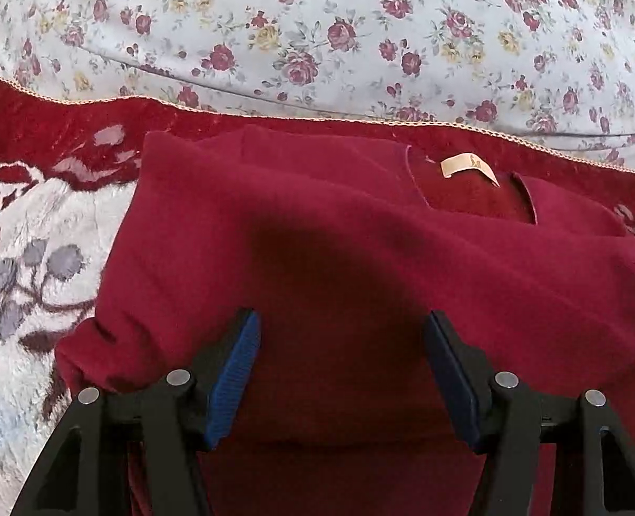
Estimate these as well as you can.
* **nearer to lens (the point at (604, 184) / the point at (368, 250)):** point at (368, 250)
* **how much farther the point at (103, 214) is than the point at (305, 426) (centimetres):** 6.1
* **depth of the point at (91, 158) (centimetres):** 19.3
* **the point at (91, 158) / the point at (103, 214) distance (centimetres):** 6.7
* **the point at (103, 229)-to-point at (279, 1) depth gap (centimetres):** 5.8
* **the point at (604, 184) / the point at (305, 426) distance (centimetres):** 40.4
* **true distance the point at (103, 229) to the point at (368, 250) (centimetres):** 14.9
